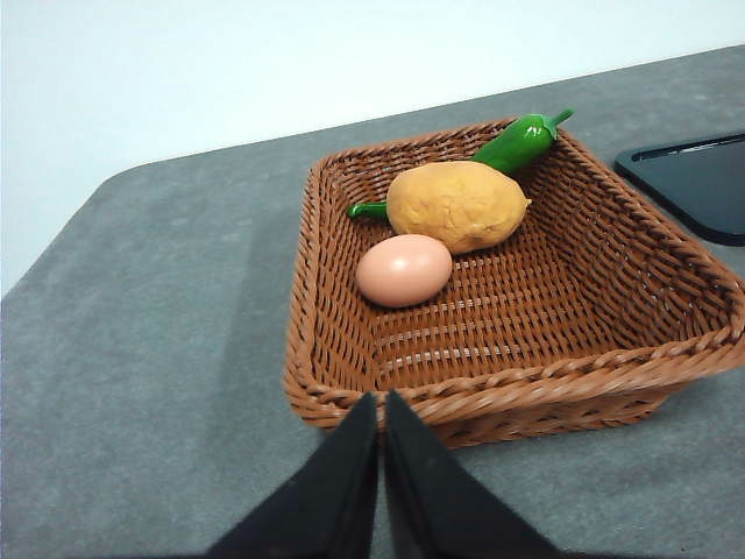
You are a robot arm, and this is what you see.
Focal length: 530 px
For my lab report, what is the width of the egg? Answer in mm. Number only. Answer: 58
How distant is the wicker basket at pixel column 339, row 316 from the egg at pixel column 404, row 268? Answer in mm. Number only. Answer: 51
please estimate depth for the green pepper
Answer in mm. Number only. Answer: 381
